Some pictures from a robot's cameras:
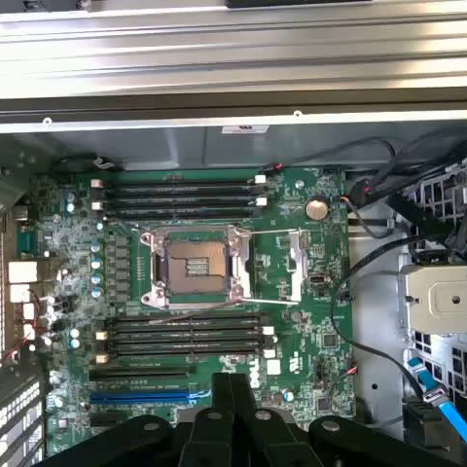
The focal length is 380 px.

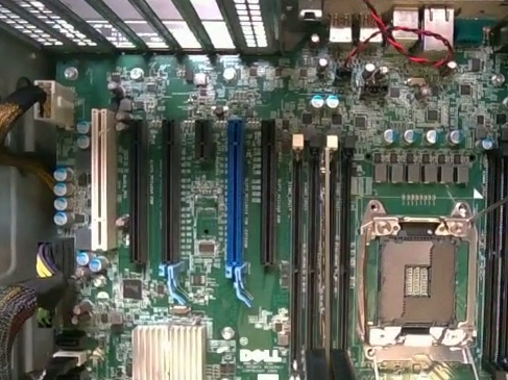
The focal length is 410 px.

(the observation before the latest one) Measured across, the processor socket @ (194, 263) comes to 8.6 centimeters.
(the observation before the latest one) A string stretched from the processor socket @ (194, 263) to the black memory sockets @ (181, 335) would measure 6.7 centimeters.
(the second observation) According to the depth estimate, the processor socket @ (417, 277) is 26.2 centimeters from the camera.
